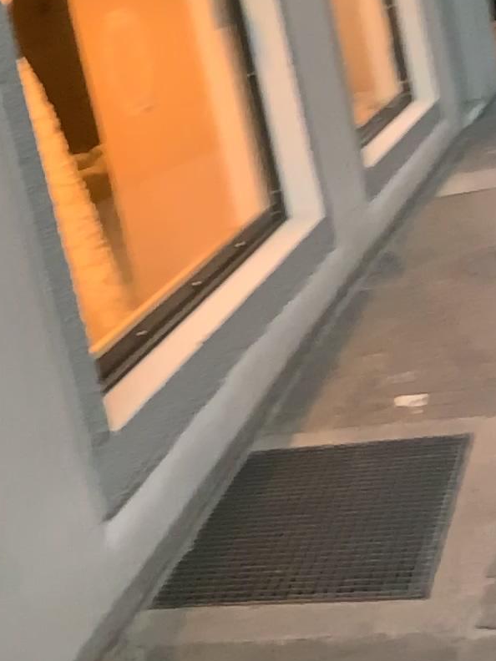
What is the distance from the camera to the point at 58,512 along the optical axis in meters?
2.80

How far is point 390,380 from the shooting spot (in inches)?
169

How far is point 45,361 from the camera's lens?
281cm

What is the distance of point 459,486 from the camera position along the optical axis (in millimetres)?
3420

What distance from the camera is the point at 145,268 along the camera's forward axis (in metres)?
3.74

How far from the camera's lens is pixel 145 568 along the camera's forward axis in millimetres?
3170

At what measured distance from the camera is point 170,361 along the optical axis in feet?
11.9
